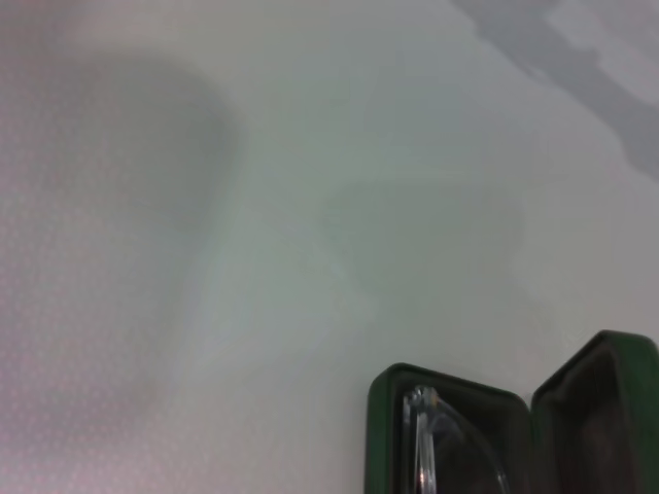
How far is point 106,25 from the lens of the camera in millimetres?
279

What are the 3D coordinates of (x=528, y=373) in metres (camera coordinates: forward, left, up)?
(0.275, -0.084, -0.055)

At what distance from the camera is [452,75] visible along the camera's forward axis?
376 mm

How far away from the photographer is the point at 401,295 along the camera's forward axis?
270 mm

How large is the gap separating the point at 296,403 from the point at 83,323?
78 millimetres

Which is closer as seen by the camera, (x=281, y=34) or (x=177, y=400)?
(x=177, y=400)

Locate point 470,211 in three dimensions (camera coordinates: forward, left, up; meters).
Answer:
(0.314, -0.067, 0.019)

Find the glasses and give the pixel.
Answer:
[435,433]

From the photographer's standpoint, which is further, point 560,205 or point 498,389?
point 560,205

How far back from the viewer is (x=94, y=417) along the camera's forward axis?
0.198 meters

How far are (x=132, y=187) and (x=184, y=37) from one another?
0.092 metres

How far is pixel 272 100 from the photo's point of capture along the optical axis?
0.977ft

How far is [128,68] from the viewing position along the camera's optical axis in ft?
0.891

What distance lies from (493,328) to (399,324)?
0.049 metres

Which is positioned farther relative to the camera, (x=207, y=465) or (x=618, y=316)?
(x=618, y=316)

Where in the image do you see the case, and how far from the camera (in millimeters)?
[388, 413], 222 millimeters

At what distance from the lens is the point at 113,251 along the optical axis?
0.747 ft

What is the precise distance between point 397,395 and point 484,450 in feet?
0.124

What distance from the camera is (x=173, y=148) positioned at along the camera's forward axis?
26.0 centimetres
